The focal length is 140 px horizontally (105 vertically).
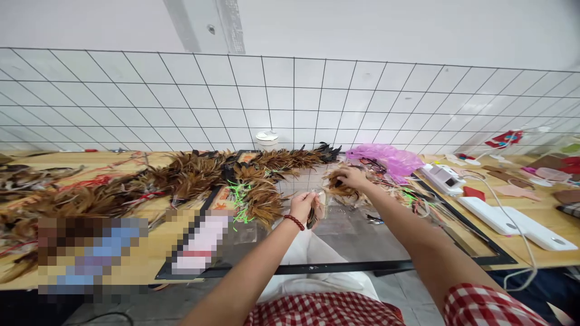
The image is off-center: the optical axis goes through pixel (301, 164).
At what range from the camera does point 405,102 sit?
0.564 metres

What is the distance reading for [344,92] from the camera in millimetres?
531

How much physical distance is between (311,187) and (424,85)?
905mm

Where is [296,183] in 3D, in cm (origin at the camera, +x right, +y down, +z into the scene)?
(-3.7, 18.2, 103.8)

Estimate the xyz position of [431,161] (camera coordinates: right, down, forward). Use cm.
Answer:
(70.4, -2.4, 78.0)

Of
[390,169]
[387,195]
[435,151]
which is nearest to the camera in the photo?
[387,195]

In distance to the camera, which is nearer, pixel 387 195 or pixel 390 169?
pixel 387 195

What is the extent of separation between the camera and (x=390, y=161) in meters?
0.587

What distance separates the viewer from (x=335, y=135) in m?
0.682

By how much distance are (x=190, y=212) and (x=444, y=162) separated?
3.773 ft

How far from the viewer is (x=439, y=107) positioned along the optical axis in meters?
0.592

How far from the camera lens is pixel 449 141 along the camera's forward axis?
0.750 metres

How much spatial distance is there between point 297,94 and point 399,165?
0.529 metres

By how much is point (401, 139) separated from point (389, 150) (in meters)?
0.155

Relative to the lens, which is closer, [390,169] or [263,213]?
[263,213]

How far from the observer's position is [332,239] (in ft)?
4.291

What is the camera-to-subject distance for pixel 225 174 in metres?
0.514

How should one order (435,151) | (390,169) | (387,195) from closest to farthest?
1. (387,195)
2. (390,169)
3. (435,151)

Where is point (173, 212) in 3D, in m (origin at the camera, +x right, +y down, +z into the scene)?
(-0.334, 0.164, 0.371)

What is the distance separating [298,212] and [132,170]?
0.747m

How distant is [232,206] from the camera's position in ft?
1.493

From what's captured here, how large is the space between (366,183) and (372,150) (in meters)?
0.288

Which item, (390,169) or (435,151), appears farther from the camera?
(435,151)
